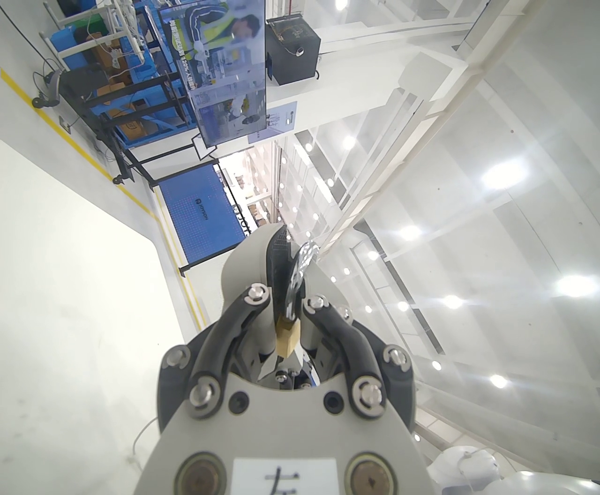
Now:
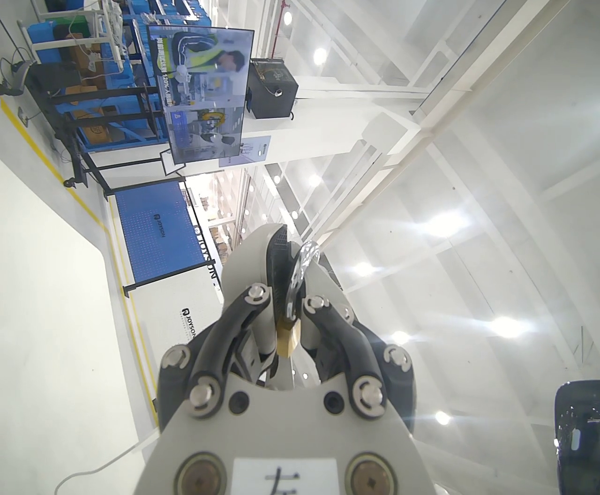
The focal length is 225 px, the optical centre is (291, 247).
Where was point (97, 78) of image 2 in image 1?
[123, 74]
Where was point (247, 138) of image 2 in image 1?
[273, 108]
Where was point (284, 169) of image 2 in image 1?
[315, 135]
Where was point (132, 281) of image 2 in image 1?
[185, 262]
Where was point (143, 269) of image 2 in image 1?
[193, 251]
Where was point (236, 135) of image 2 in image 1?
[261, 107]
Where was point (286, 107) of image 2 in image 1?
[310, 66]
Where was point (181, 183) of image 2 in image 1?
[215, 165]
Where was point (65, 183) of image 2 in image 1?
[114, 180]
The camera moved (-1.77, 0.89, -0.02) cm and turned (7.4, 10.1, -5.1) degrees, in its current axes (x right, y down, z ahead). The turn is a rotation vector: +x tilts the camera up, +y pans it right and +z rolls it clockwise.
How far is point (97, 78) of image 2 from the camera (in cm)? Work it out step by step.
In image 1: (123, 74)
Lens distortion: too large to triangulate
Estimated depth ~ 200.6 cm
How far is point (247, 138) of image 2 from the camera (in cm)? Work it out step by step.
In image 1: (273, 108)
Lens distortion: small
Without the rotation = (273, 108) rotated by (-7.4, -10.1, 5.1) degrees = (246, 140)
Shift in y = 140 - 138 = 2 px, too small to triangulate
Estimated depth ~ 222.2 cm
